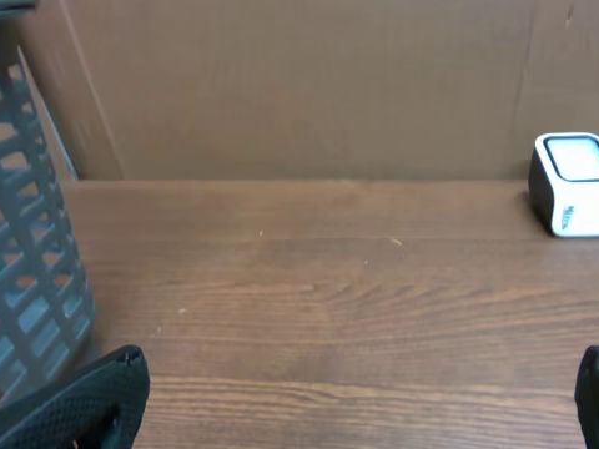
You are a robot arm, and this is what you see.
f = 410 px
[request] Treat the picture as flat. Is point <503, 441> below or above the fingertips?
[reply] below
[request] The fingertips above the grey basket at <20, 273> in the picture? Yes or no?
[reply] no
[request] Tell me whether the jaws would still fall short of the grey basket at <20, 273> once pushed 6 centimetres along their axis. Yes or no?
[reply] yes
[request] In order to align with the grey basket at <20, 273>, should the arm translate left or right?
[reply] left
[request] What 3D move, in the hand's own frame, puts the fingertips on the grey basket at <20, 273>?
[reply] left by 20.8 centimetres / down by 6.5 centimetres / forward by 14.0 centimetres
